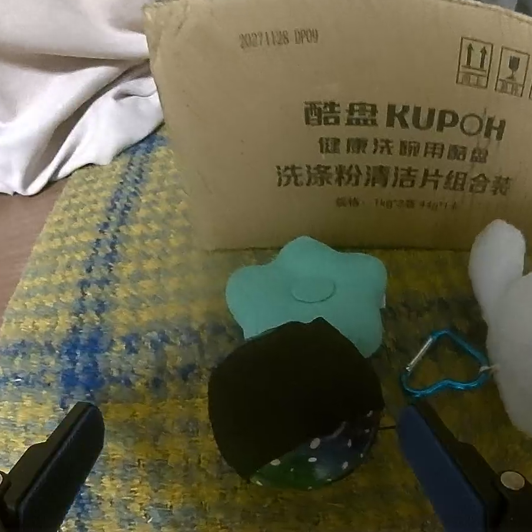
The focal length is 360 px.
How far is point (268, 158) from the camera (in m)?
0.169
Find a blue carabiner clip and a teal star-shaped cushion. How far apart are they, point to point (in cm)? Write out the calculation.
Blue carabiner clip: pixel (459, 342), depth ~ 16.3 cm
Teal star-shaped cushion: pixel (312, 280), depth ~ 17.2 cm
Offset across the image ~ 8.3 cm
Depth offset = 17.2 - 16.3 = 0.9 cm
Distance = sqrt(offset across the image**2 + depth offset**2) = sqrt(8.3**2 + 0.9**2) = 8.3 cm
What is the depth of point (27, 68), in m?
0.272
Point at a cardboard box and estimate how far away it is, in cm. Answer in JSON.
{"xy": [358, 115], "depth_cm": 14.5}
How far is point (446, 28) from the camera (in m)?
0.103
